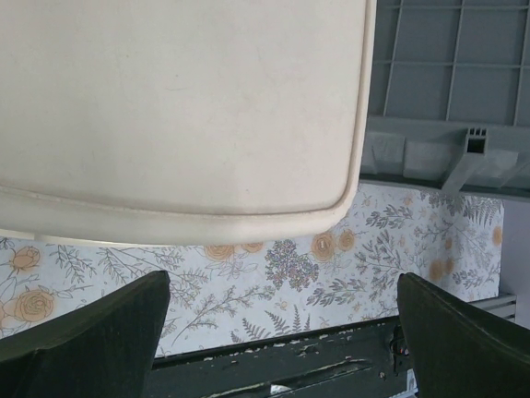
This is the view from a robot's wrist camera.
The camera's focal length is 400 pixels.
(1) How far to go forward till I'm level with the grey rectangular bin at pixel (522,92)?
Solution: 24.5 centimeters
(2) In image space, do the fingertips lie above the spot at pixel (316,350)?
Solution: yes
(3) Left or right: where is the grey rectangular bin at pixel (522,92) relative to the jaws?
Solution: right
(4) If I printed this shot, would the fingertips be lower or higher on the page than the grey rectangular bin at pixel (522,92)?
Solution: lower
